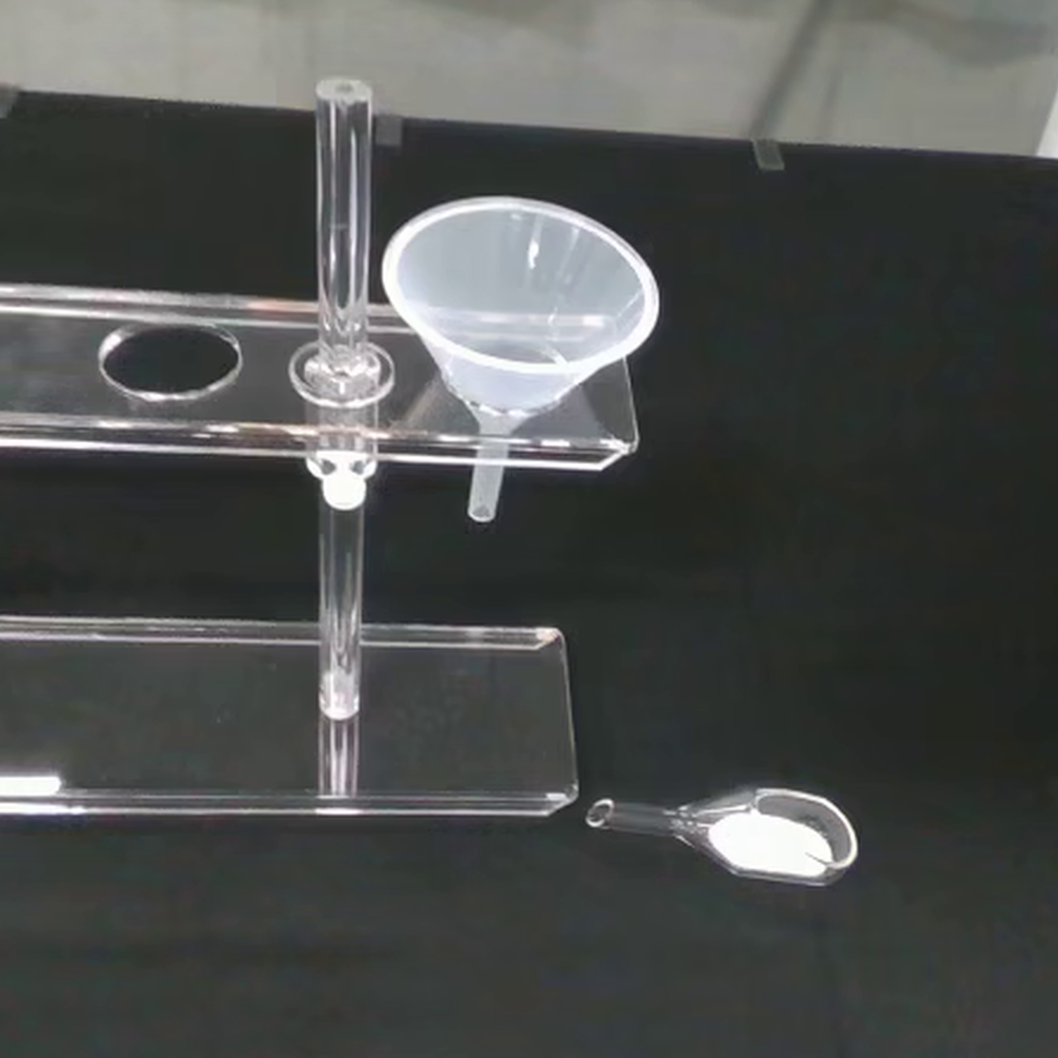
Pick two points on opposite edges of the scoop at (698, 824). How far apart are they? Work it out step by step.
Physical size ≈ 10.9 cm
Opposite edges: (589, 811), (858, 845)
Apparent size = √((858 - 589)² + (845 - 811)²) = 271 px
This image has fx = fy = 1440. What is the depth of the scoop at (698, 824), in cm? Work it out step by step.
Depth = focal length · physical size / apparent size = 1440 · 10.9 / 271 = 57.9 cm
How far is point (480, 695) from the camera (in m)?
0.631
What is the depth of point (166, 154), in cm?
94.9
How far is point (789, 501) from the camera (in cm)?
75.3
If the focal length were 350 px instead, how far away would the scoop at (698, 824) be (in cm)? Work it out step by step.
Depth = focal length · physical size / apparent size = 350 · 10.9 / 271 = 14.1 cm
